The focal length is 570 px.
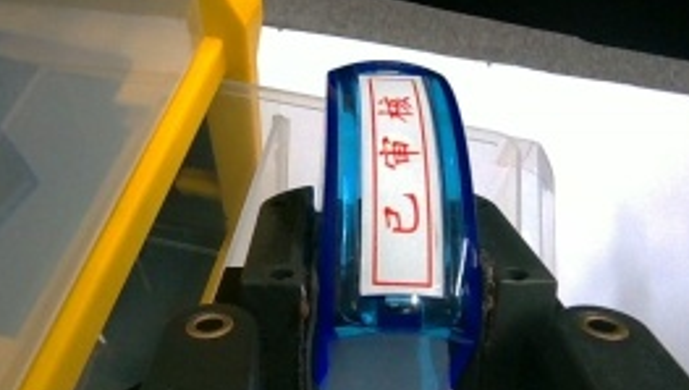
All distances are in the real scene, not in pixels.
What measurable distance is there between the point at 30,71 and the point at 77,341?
52 mm

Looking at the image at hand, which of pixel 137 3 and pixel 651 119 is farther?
pixel 651 119

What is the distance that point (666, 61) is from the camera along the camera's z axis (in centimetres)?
126.2

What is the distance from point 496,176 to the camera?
6.60 inches

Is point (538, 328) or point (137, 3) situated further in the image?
point (137, 3)

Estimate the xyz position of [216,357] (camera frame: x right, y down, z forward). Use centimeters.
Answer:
(-1.5, 1.9, 6.5)

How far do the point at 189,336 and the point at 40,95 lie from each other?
0.049 metres

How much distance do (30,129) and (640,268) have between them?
0.258m

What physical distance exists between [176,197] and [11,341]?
0.430ft

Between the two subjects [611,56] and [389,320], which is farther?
[611,56]

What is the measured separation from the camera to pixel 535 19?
127.1cm

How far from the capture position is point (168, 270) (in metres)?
0.227

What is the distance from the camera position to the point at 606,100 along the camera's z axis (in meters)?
0.330

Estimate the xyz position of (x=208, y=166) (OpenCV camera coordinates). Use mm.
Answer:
(-49, -10, 201)

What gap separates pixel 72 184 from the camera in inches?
4.02

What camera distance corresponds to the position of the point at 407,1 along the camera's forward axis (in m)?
1.324

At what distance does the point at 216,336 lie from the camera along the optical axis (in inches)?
2.70

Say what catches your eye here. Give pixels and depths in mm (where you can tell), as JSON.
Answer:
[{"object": "clear drawer", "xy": [525, 166]}, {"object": "blue stamp", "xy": [391, 257], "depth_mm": 75}]
